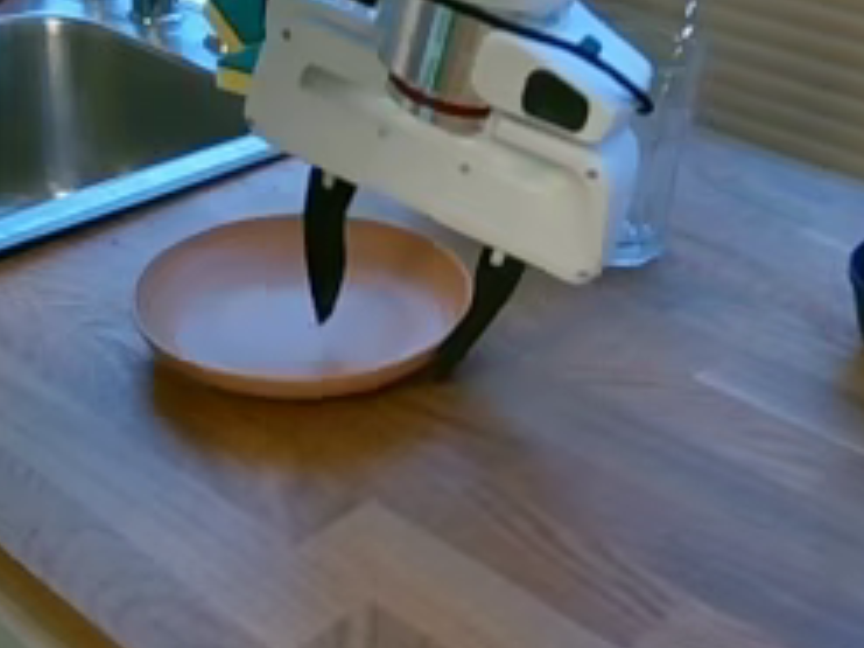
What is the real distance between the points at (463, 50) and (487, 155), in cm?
6.5
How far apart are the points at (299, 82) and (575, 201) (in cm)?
14.9
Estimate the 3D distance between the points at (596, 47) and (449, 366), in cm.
18.9
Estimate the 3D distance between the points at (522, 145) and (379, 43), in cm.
8.0
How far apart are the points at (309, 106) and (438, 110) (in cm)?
7.8
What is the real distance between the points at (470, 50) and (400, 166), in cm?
8.8
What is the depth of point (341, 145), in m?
0.683
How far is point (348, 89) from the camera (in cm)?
66.9
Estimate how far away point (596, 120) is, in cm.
59.9
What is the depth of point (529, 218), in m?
0.654
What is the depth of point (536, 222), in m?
0.653
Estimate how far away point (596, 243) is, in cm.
64.1
